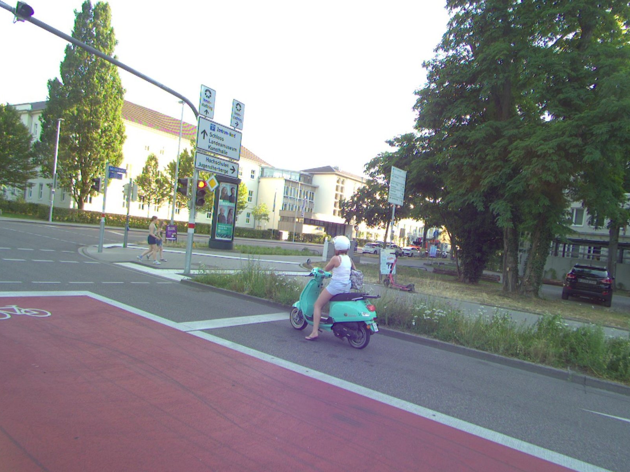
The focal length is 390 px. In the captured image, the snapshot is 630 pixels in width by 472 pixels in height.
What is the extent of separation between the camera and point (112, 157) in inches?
1584

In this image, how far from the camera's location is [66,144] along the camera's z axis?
37930 millimetres

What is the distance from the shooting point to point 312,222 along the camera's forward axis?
7445cm

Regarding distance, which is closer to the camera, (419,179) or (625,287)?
(419,179)

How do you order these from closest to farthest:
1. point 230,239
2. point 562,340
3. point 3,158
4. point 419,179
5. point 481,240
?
point 562,340
point 419,179
point 481,240
point 230,239
point 3,158

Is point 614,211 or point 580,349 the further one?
point 614,211

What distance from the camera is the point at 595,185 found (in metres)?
12.4

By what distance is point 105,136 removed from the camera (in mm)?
39124

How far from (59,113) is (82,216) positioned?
976cm

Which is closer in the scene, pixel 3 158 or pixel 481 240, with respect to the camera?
pixel 481 240

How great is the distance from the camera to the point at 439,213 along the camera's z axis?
22.7 m

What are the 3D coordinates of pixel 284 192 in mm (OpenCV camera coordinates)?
(-5684, -8076, 75053)

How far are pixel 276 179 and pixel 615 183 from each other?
63866 mm

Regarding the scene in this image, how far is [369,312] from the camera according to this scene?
5.94 m

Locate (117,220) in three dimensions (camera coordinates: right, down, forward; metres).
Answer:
(-19.59, -1.47, 39.66)

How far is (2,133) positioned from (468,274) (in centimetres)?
4342

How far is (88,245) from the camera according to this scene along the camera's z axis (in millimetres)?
19768

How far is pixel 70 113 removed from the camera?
38.4 meters

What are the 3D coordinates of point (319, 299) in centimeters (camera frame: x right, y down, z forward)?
(7, 102, 638)

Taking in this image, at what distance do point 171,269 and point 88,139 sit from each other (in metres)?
35.4

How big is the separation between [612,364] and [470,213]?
14191mm

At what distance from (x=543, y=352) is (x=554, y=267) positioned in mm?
29650

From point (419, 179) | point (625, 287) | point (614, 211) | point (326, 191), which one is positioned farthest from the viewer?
point (326, 191)
